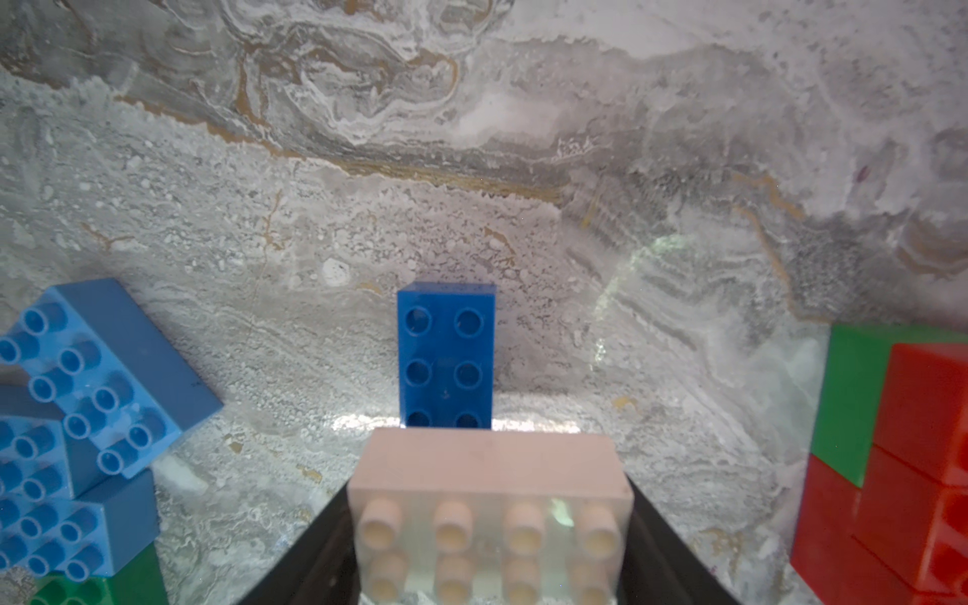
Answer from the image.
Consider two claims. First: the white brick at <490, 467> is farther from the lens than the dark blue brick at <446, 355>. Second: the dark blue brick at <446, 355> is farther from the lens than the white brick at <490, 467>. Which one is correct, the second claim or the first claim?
The second claim.

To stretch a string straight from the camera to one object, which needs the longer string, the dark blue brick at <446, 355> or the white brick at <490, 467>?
The dark blue brick.

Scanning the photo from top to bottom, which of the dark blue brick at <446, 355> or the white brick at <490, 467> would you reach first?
The dark blue brick.

